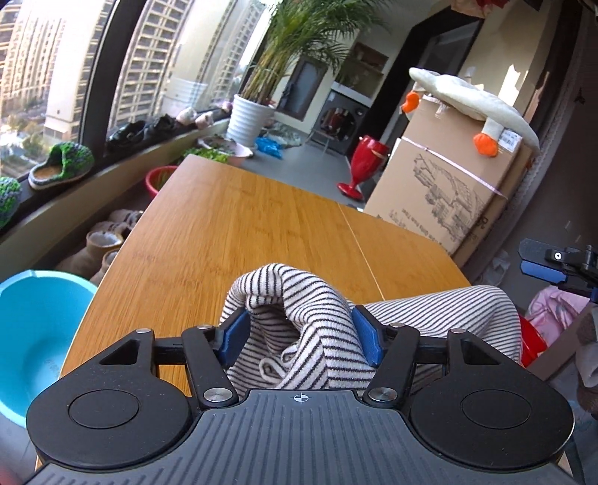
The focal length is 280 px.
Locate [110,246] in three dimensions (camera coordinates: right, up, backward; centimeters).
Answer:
(-52.2, 0.1, -64.4)

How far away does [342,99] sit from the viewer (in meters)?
3.57

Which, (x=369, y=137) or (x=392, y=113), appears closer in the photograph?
(x=369, y=137)

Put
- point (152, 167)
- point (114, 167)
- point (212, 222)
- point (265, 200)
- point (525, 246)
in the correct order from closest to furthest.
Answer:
point (525, 246)
point (212, 222)
point (265, 200)
point (114, 167)
point (152, 167)

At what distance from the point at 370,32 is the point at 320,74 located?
107.6 centimetres

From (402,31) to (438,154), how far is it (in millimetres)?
3683

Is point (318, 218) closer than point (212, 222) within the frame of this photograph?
No

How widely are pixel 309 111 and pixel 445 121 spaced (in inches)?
128.47

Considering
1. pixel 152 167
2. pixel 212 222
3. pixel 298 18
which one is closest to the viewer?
pixel 212 222

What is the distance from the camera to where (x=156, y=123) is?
3.653ft

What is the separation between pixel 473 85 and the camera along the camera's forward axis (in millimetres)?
1228

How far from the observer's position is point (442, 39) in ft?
8.78

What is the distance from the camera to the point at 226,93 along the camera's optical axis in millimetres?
2264

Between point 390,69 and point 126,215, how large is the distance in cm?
402.1

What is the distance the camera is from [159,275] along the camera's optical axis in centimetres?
19.8

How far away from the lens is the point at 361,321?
0.11 m

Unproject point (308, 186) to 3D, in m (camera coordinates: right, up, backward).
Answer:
(0.068, 0.466, -2.136)

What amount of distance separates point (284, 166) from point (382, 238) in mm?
1988

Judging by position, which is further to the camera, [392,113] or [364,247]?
[392,113]

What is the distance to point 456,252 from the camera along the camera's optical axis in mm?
838

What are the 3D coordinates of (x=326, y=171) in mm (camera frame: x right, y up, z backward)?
(267, 746, -2721)

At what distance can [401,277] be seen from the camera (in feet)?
1.21

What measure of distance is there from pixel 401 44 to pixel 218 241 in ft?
14.57
